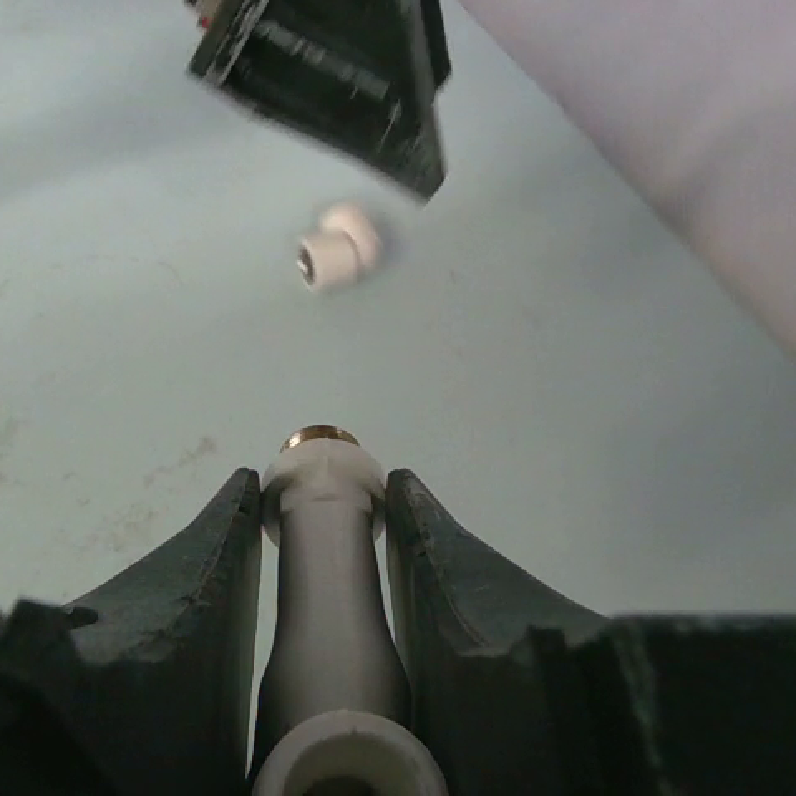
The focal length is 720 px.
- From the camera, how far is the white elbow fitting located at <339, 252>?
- It's about 19.2 in away.
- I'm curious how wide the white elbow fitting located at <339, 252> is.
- I'd put it at 2.4 in.
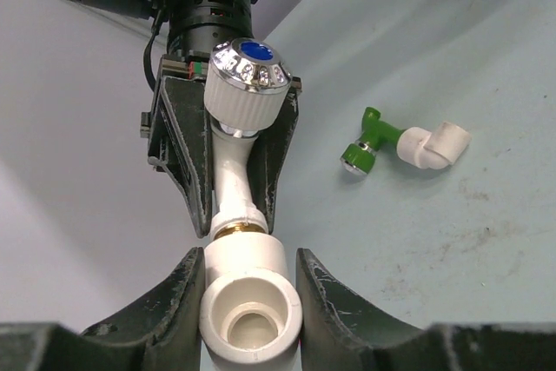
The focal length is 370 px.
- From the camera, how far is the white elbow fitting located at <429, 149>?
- It's about 14.4 in away.
